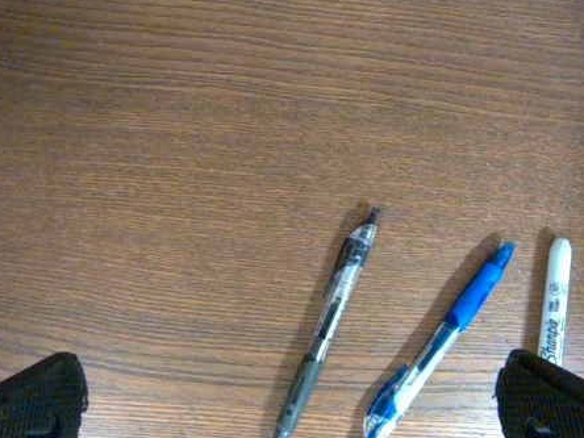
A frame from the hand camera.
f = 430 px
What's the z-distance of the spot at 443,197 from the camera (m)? 0.242 m
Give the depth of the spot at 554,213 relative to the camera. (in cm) 24.3 cm
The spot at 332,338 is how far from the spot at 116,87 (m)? 0.186 m
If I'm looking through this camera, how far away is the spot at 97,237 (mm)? 238 mm
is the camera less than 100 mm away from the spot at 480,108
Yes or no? No
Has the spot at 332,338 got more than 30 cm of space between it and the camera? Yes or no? No
